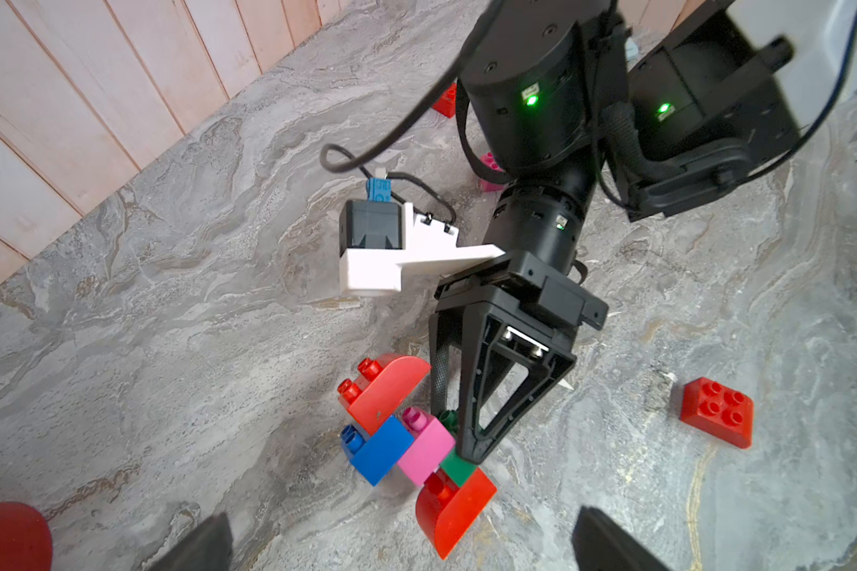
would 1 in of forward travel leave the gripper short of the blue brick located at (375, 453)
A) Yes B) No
A
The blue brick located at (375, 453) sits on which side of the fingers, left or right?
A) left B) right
A
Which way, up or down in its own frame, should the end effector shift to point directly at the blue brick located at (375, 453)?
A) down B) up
A
